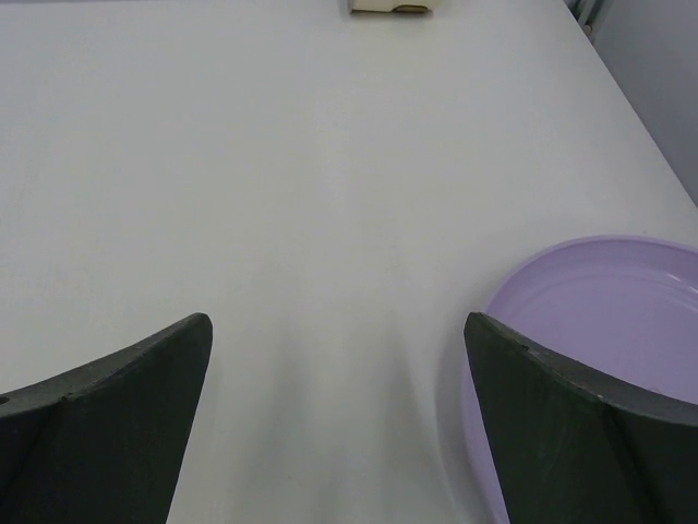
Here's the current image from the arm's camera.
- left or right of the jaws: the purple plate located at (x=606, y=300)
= right
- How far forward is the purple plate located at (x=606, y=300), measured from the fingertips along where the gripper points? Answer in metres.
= 0.059
